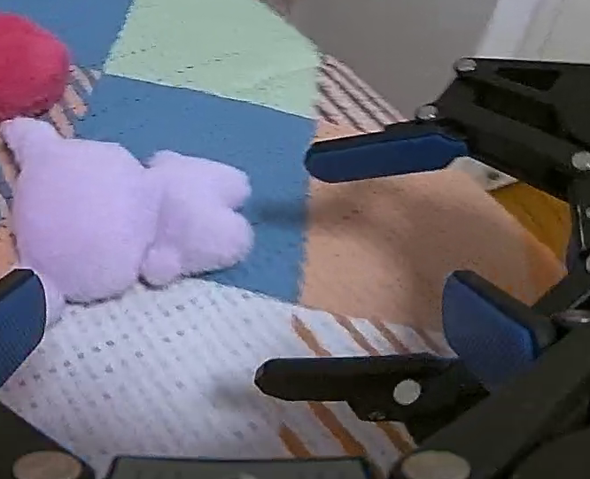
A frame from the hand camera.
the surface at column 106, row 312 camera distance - 262 millimetres.
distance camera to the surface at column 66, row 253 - 243 millimetres.
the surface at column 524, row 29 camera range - 903 millimetres.
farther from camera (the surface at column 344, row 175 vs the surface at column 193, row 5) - The surface at column 193, row 5.
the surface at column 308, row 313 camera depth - 280 millimetres.
